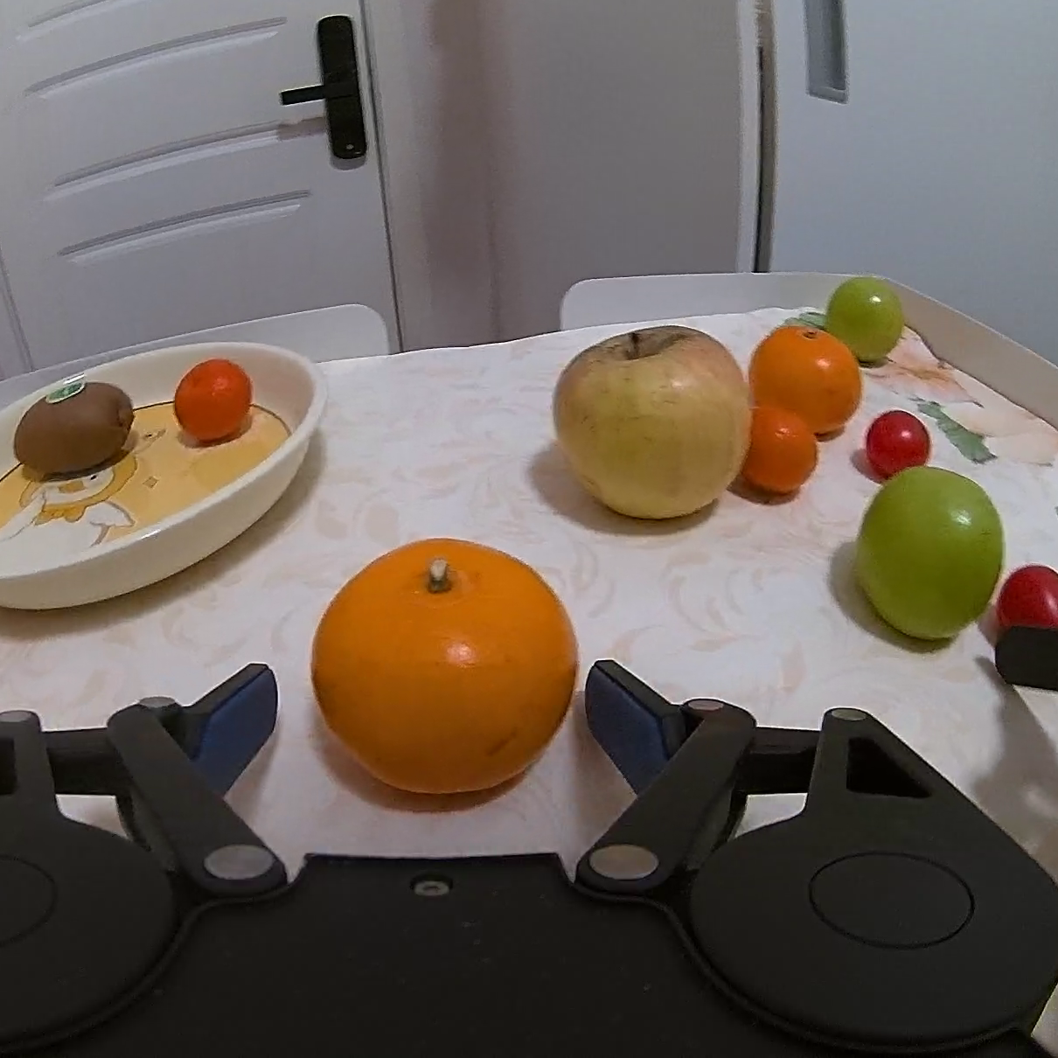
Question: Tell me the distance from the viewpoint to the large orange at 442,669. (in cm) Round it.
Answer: Around 12 cm.

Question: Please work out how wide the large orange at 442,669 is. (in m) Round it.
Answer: Around 0.05 m.

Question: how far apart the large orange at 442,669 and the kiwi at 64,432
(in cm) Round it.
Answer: Around 23 cm.

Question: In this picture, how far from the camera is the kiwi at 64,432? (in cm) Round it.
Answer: Around 26 cm.

